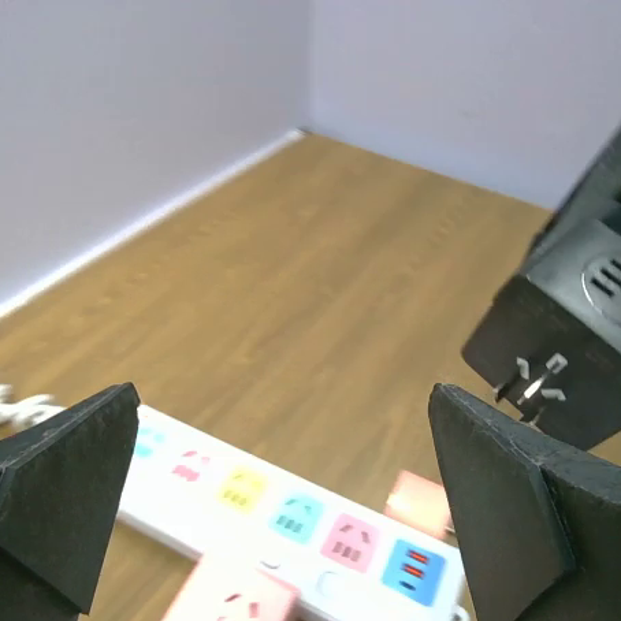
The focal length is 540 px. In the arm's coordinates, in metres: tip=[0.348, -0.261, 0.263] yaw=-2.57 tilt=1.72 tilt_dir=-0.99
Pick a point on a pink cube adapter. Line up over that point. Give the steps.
Pink cube adapter: at (226, 609)
Spot straight below the gripper: below the image
Offset right in the image ≈ -0.037 m
Offset up in the image ≈ 0.014 m
Image right, in the arm's axes = (cos(yaw), sin(yaw)) = (cos(-2.57), sin(-2.57)) = (-0.841, -0.541)
Image up, in the arm's axes = (-sin(yaw), cos(yaw)) = (0.541, -0.841)
Move = offset right × image right + offset up × image up = -0.037 × (-0.841, -0.541) + 0.014 × (0.541, -0.841) = (0.039, 0.008) m
Goal = tip + move = (0.348, -0.261) + (0.039, 0.008) = (0.387, -0.253) m
Distance to move = √(0.039² + 0.008²) = 0.040 m
Lined up to begin with (within 0.02 m)? 0.040 ≥ 0.02, so no
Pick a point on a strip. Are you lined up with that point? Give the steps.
Strip: at (301, 520)
Spot straight below the gripper: below the image
Offset right in the image ≈ 0.003 m
Offset up in the image ≈ 0.082 m
Image right, in the arm's axes = (cos(yaw), sin(yaw)) = (cos(-2.57), sin(-2.57)) = (-0.841, -0.541)
Image up, in the arm's axes = (-sin(yaw), cos(yaw)) = (0.541, -0.841)
Move = offset right × image right + offset up × image up = 0.003 × (-0.841, -0.541) + 0.082 × (0.541, -0.841) = (0.042, -0.071) m
Goal = tip + move = (0.348, -0.261) + (0.042, -0.071) = (0.390, -0.332) m
Distance to move = √(0.042² + (-0.071)²) = 0.082 m
Lined up (within 0.02 m)? 0.082 ≥ 0.02, so no
